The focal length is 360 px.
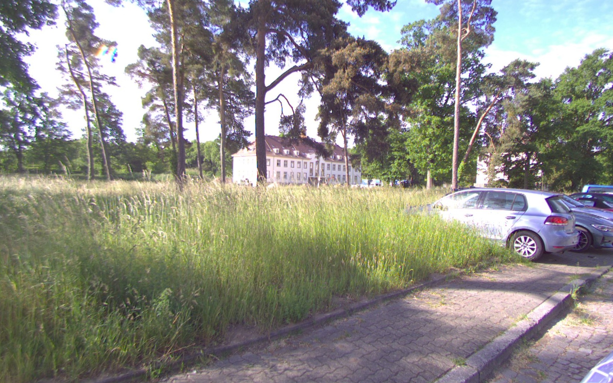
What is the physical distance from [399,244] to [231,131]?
50399 mm

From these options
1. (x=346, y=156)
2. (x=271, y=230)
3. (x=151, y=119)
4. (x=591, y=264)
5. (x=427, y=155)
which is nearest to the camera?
(x=271, y=230)

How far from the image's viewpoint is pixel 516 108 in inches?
1962

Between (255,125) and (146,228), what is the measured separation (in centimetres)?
1112

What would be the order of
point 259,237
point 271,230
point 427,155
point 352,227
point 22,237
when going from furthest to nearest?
point 427,155, point 352,227, point 271,230, point 259,237, point 22,237

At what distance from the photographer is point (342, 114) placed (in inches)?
539

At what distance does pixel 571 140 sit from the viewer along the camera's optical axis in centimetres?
6502

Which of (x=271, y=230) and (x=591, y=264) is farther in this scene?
(x=591, y=264)

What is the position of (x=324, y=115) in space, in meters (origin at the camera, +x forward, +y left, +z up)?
(16.15, -0.81, 3.28)

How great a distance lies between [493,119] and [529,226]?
174ft

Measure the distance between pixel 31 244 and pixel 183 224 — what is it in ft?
5.29

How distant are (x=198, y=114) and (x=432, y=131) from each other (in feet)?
112

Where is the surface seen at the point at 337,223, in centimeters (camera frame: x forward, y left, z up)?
(545, -47, -47)

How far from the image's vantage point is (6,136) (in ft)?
257

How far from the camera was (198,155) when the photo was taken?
47021 millimetres

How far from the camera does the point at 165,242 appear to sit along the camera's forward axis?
3.98 metres

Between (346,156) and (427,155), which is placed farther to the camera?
(346,156)

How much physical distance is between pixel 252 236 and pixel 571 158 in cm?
6904

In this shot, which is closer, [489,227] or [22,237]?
[22,237]

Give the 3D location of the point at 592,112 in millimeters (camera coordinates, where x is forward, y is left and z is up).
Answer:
(65777, -52613, 14009)

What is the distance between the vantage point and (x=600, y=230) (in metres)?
8.66

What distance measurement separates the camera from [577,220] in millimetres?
7640

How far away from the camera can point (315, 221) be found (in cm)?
496
